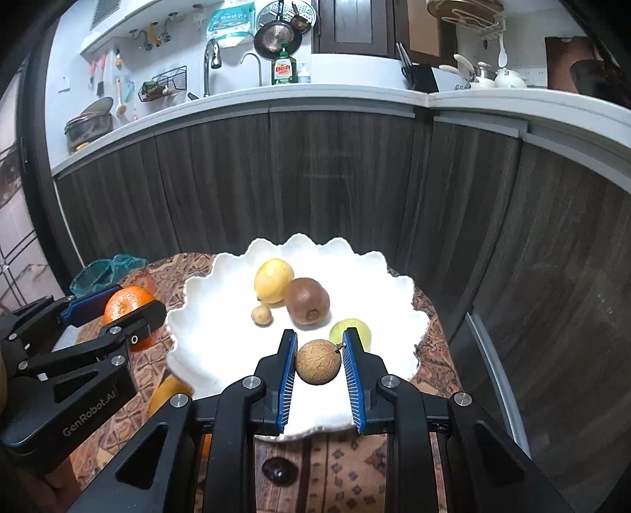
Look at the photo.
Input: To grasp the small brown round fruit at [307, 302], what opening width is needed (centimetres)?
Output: 5
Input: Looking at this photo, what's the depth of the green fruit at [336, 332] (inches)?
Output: 10
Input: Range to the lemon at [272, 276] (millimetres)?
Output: 309
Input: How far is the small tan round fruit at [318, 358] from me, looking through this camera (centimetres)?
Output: 10
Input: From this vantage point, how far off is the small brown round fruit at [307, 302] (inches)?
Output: 11
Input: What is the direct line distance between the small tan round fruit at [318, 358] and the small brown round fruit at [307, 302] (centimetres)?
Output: 18
